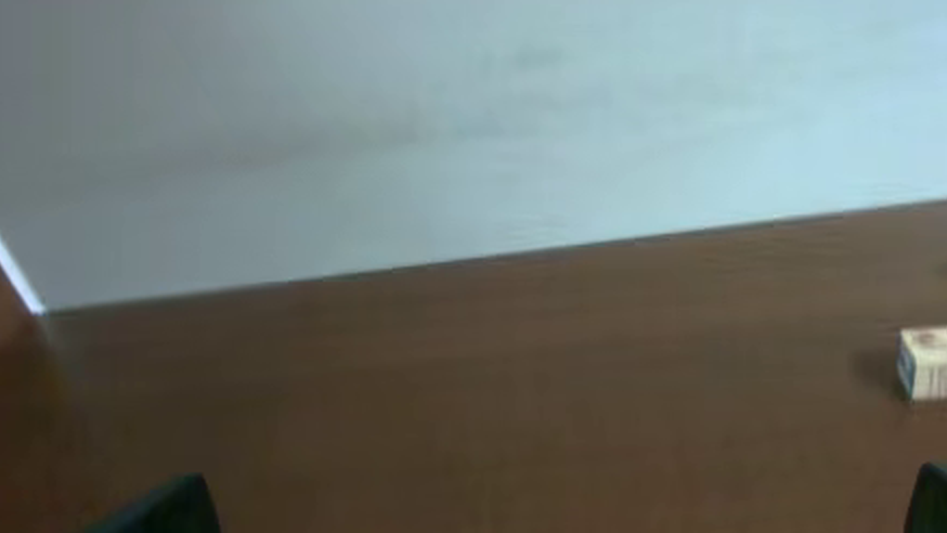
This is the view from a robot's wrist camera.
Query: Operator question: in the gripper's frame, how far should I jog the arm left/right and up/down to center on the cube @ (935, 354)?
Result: Right: 8.3in, then down: 6.0in.
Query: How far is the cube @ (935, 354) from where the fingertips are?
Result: Approx. 14.6in.
